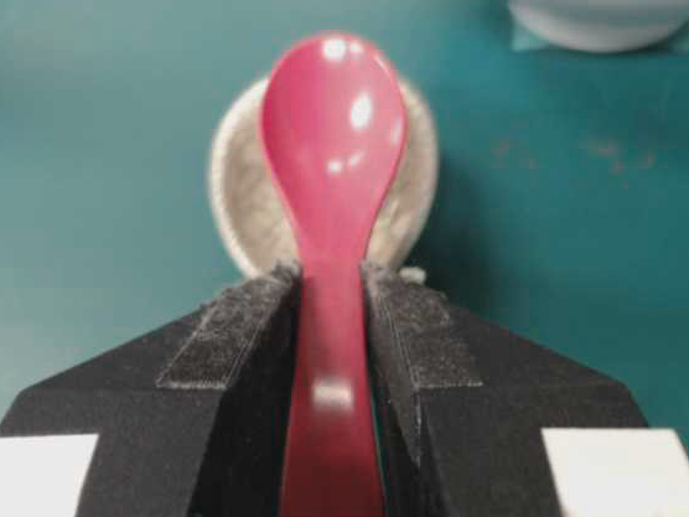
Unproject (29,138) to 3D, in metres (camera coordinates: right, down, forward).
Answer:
(-0.110, -0.042, 0.280)

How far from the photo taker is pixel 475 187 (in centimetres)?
25.0

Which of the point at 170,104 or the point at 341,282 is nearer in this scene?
the point at 341,282

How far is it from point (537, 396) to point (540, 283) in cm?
14.7

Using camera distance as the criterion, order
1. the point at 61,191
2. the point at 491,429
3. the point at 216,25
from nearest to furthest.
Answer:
1. the point at 491,429
2. the point at 61,191
3. the point at 216,25

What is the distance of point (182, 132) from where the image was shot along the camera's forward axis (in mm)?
275

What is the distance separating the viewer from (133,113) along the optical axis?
0.283 m

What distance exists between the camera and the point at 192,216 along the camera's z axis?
0.831 feet

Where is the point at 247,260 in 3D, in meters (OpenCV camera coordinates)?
(-0.025, 0.001, 0.210)

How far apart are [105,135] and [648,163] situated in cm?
17.9

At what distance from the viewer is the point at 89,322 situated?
234mm

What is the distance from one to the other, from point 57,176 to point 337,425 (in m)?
0.165

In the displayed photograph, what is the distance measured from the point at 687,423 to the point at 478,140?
4.25 inches

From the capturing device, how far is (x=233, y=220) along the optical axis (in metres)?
0.218

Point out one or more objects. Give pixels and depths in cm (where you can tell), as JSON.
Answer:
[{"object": "scoop", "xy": [332, 117]}, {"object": "bowl", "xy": [597, 20], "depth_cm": 23.8}]

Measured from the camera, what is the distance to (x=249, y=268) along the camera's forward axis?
20.9cm

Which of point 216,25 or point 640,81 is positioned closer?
point 640,81

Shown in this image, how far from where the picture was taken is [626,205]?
0.790ft
